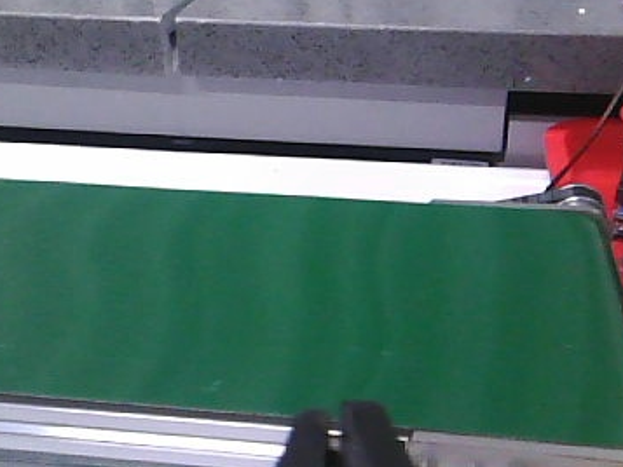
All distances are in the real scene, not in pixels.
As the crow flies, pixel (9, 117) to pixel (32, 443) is 41 centimeters.
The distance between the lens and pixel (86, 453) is 28 centimeters.
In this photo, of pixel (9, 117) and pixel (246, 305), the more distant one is pixel (9, 117).
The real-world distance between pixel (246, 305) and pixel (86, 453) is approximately 8 centimeters.
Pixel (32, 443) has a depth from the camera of 28 centimeters.
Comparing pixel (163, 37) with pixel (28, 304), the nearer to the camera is pixel (28, 304).
